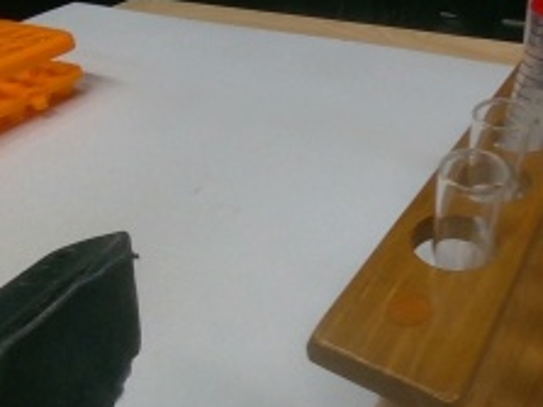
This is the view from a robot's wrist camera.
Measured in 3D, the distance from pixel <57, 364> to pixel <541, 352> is one hundred sixty-eight millimetres.
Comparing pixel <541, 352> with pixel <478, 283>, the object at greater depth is pixel <541, 352>.
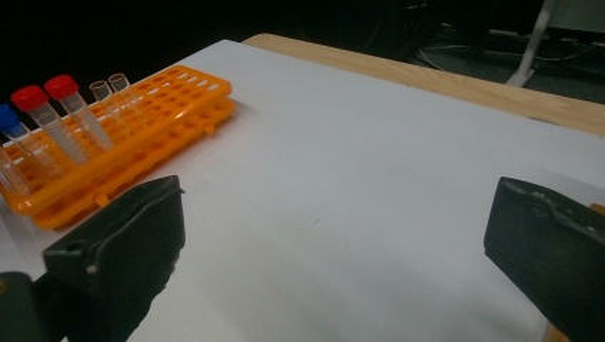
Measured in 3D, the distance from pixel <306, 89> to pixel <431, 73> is one hundred ninety-three millimetres.
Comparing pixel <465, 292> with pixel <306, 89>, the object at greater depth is pixel <306, 89>.
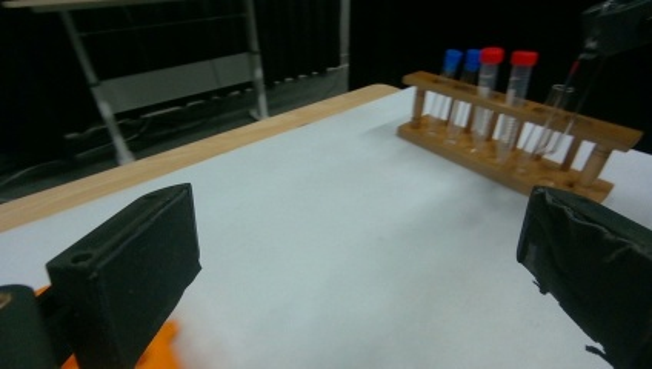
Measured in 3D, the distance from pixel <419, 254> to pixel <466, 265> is forty millimetres.
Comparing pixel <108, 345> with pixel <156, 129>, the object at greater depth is pixel <156, 129>.
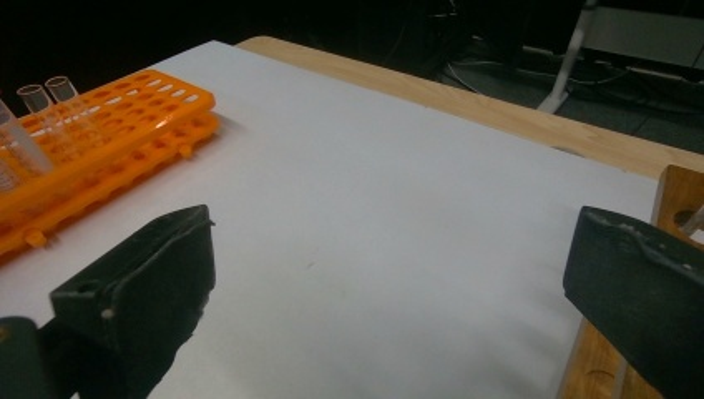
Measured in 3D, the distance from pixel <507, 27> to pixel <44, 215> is one thousand seven hundred sixty-nine millimetres.
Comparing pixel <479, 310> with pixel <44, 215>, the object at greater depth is pixel <44, 215>.
